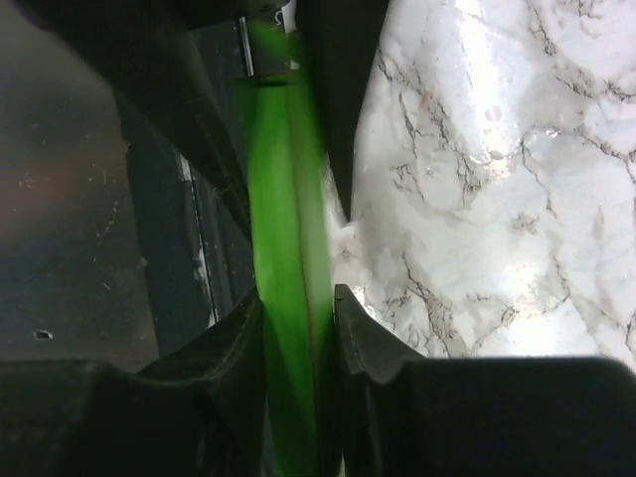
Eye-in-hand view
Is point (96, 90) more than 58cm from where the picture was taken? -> Nope.
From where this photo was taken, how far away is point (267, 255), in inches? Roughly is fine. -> 5in.
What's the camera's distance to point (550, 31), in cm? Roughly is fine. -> 24cm.
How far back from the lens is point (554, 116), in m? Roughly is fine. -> 0.24m.
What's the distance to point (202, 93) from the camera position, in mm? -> 92mm.
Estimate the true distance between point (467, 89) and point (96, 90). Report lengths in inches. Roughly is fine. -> 12in.
